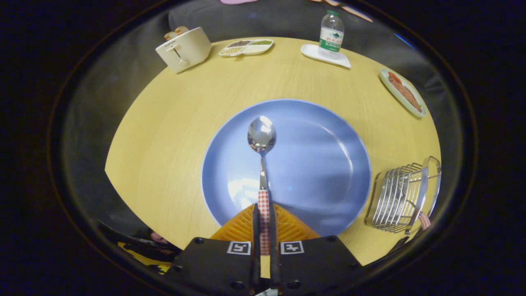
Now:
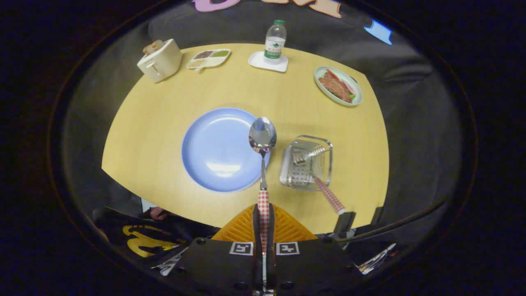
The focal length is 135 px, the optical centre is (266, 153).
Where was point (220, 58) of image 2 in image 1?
[262, 46]
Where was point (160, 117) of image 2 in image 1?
[176, 113]
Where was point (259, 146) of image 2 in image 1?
moved
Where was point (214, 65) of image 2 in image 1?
[256, 53]
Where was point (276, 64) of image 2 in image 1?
[335, 59]
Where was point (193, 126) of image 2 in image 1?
[229, 125]
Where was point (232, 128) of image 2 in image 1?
[303, 136]
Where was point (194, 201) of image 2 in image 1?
hidden
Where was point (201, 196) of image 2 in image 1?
hidden
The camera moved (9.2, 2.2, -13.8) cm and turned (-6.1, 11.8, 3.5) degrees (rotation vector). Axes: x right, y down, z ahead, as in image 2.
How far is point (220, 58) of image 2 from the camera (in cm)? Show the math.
In image 1: (262, 46)
Lens distortion: too large to triangulate
Estimated depth ~ 37.2 cm
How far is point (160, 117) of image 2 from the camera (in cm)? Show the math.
In image 1: (176, 113)
Lens distortion: too large to triangulate
Estimated depth ~ 31.9 cm
